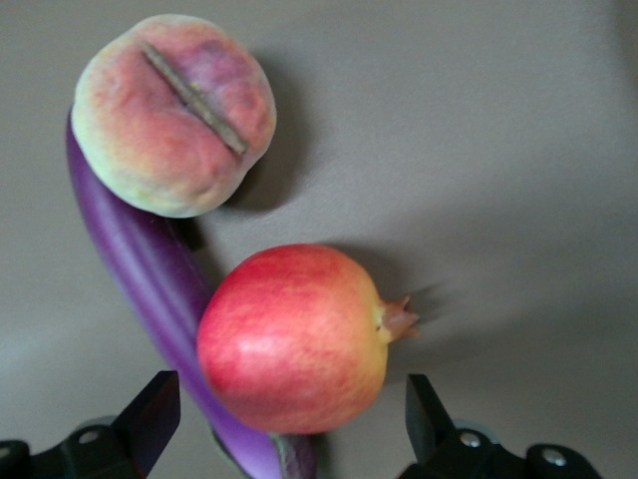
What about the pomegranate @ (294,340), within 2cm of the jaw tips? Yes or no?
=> no
